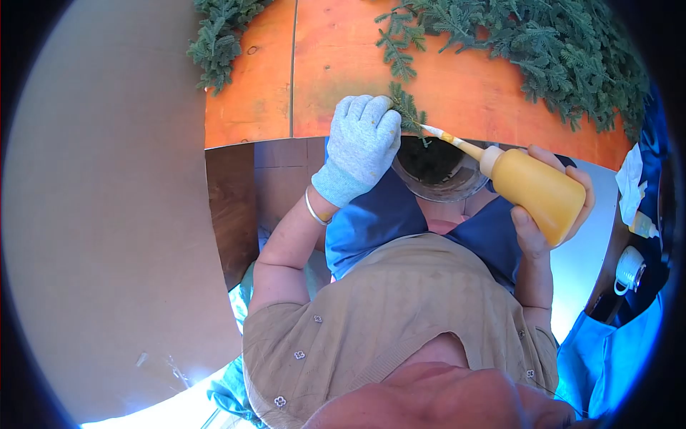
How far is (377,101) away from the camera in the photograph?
217mm

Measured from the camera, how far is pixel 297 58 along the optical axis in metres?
0.274

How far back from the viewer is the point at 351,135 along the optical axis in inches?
8.87

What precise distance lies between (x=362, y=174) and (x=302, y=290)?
7.84 inches

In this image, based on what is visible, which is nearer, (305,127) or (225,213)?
(305,127)

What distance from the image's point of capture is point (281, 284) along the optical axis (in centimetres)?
30.4

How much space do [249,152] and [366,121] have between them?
625mm

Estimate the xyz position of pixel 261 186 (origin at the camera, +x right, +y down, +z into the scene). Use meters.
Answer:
(-0.338, -0.100, 0.906)

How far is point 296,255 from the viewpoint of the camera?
335mm

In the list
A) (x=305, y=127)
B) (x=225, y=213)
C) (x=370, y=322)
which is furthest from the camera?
(x=225, y=213)

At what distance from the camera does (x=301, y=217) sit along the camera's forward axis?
1.029 feet

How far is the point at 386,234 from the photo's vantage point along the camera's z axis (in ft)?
1.380

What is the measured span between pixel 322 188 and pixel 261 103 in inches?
6.90

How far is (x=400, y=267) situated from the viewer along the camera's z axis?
0.975 ft

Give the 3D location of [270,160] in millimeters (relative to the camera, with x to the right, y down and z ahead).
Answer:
(-289, -206, 880)

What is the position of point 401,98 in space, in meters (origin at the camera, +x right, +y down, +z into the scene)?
(0.078, -0.139, 0.243)

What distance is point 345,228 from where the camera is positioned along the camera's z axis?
0.446 meters

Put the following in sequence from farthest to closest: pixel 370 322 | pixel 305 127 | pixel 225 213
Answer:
pixel 225 213 > pixel 305 127 > pixel 370 322

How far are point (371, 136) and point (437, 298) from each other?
203 mm

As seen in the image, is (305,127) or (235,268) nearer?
(305,127)

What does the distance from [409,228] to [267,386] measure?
369 millimetres

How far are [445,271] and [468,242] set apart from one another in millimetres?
159

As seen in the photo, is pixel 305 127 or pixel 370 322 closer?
pixel 370 322
